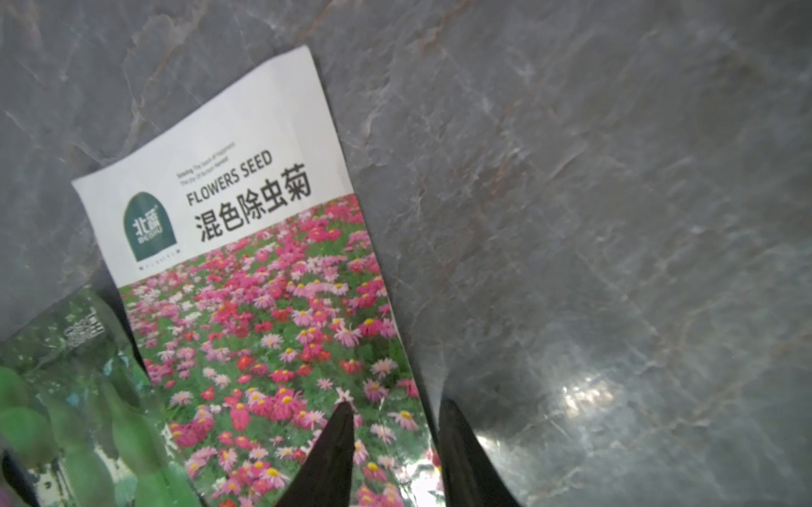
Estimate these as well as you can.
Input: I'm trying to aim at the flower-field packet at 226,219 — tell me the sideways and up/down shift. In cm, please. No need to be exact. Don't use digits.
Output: six centimetres left / five centimetres up
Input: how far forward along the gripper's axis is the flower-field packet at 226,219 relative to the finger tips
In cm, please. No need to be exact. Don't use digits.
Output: four centimetres
